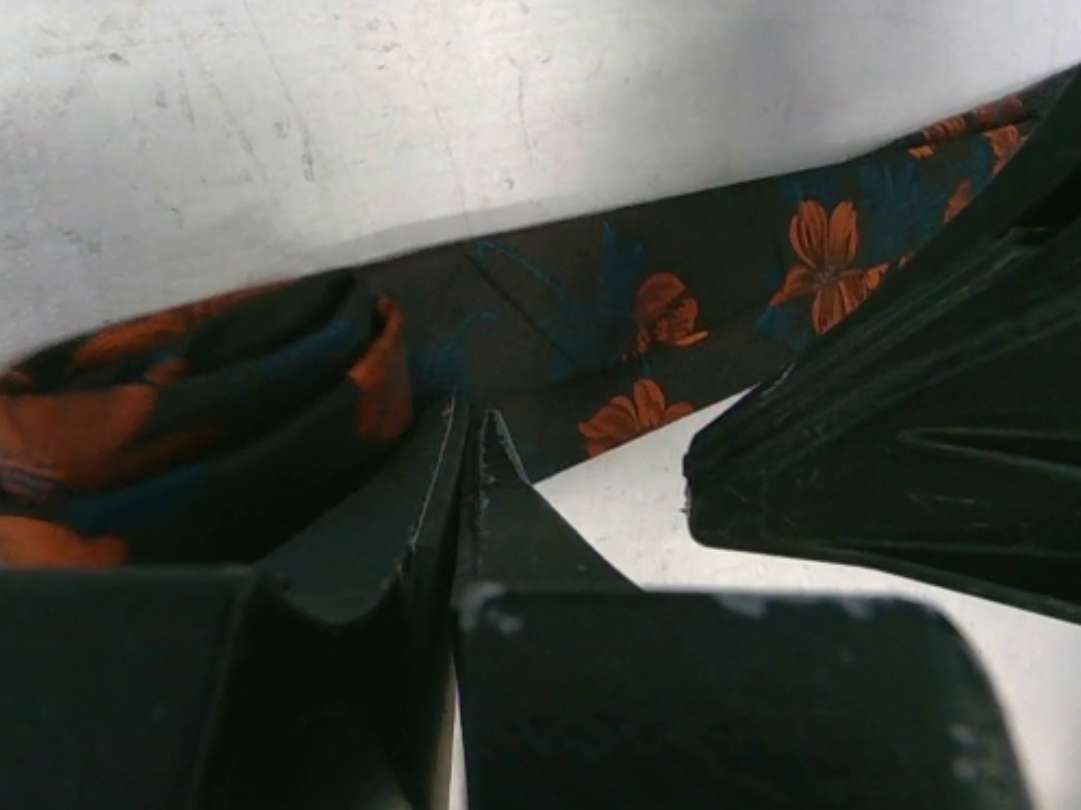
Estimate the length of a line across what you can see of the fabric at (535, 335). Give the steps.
Actual size ≈ 5.0 cm
Edges: (509, 235), (569, 466)
Apparent size = √((569 - 509)² + (466 - 235)²) = 239 px
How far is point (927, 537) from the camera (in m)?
0.13
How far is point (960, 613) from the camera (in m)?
0.32
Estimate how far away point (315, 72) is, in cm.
14.3
